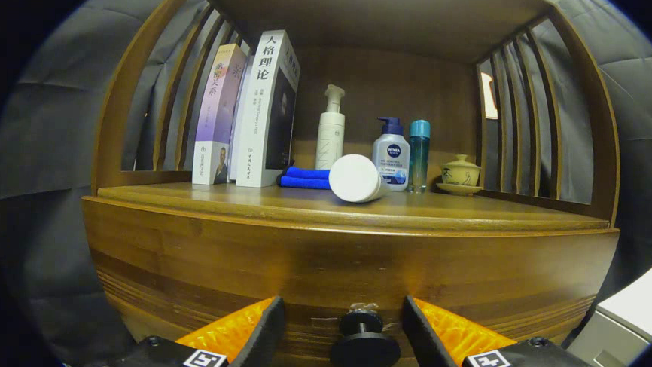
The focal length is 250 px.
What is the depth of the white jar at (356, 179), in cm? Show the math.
Real span ≈ 3.8 cm
Edges: (334, 195), (375, 167)
Span in pixels = √((375 − 334)² + (195 − 167)²) = 50 px
Depth = focal length × real span ÷ span in pixels = 250 × 3.8 ÷ 50 = 19.0 cm
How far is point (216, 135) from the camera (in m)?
0.28
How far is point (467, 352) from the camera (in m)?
0.08
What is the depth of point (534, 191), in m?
0.30
